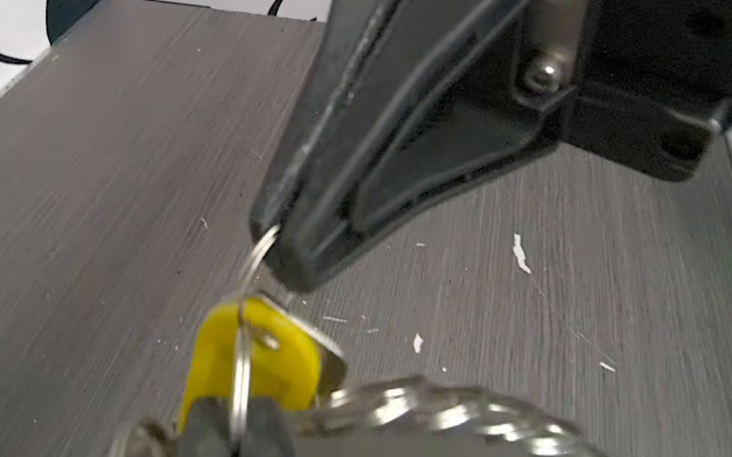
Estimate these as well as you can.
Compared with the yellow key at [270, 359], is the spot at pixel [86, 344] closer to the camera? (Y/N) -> N
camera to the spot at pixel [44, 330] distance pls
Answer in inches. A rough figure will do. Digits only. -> 18
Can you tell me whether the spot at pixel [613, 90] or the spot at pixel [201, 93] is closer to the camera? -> spot at pixel [613, 90]
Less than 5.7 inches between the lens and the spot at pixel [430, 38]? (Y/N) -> Y
